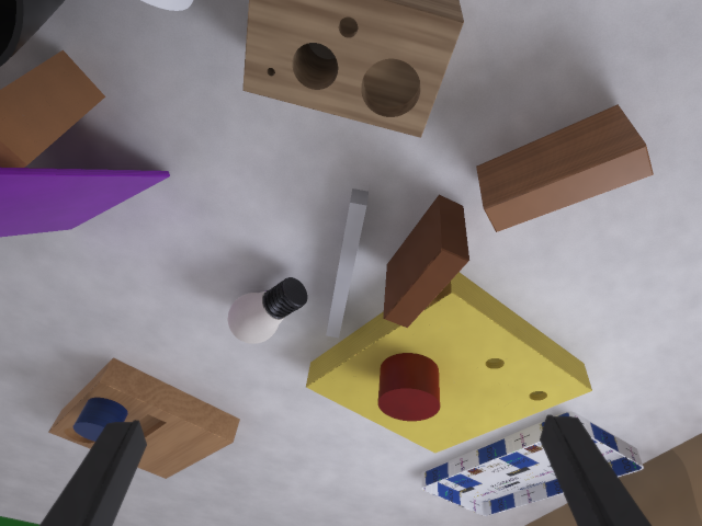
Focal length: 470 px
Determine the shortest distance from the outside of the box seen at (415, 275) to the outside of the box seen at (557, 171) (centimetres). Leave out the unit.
2.0

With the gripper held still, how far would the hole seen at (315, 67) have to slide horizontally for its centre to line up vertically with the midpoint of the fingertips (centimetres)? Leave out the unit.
4.9

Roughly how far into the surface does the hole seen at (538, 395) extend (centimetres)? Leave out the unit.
0.6

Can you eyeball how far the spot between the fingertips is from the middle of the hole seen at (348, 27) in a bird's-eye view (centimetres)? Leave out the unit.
5.7

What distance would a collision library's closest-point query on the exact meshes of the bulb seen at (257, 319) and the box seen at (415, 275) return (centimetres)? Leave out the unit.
6.5

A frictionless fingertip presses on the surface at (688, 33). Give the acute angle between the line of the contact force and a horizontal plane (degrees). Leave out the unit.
90

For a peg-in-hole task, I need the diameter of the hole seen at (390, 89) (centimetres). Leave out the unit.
2.9

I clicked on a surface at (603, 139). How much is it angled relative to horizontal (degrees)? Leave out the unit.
90

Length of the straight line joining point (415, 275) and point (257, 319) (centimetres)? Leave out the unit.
14.0

